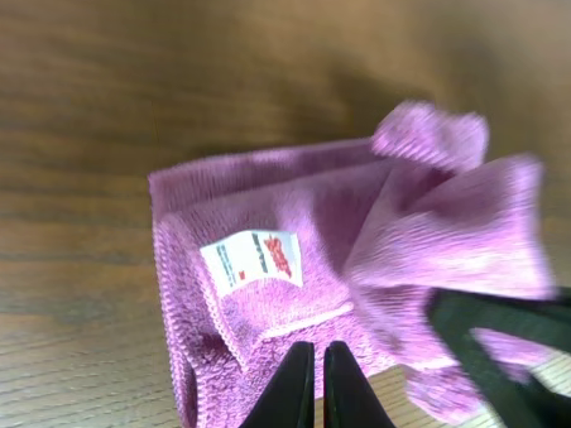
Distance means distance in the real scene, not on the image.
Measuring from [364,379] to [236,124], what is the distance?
0.14 metres

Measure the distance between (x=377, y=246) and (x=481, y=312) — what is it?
35mm

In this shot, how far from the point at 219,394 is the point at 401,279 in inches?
3.24

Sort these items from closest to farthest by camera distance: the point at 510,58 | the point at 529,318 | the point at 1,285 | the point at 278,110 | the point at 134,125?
the point at 529,318, the point at 1,285, the point at 134,125, the point at 278,110, the point at 510,58

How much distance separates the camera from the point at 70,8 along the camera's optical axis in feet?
0.52

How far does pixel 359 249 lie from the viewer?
0.14 m

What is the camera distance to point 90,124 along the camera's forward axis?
161mm

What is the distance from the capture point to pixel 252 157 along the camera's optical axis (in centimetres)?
18.1

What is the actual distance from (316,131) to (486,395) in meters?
0.14

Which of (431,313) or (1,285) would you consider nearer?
(431,313)

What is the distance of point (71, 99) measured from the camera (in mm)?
159

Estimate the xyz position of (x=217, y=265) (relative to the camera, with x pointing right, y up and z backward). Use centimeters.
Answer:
(-2.2, -1.7, -13.8)

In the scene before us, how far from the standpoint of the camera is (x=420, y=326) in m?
0.12

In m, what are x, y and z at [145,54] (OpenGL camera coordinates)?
(-0.056, 0.065, -0.171)

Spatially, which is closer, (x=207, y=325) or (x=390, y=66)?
(x=207, y=325)

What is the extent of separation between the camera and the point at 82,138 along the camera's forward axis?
0.16m

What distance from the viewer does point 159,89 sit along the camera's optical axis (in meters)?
0.17

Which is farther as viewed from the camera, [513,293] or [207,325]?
[207,325]

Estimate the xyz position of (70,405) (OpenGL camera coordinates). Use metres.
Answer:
(-0.078, -0.070, -0.154)

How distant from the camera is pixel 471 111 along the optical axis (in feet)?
0.86

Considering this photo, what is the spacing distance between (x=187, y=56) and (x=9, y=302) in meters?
0.12

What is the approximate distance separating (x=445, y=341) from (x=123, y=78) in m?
0.15

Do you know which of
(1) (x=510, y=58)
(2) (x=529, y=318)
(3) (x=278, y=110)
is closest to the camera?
(2) (x=529, y=318)
